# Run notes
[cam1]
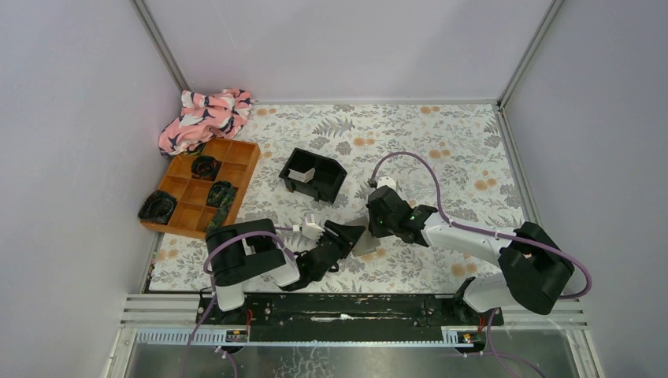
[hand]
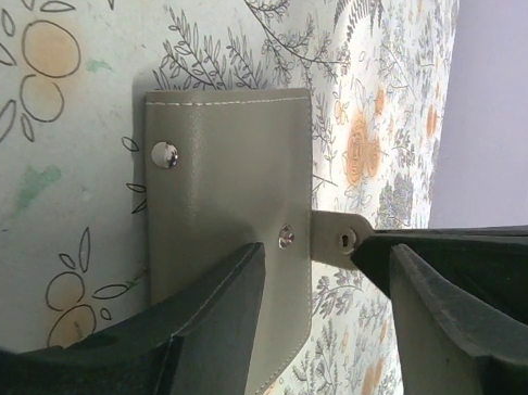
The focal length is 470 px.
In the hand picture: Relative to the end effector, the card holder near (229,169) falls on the left.
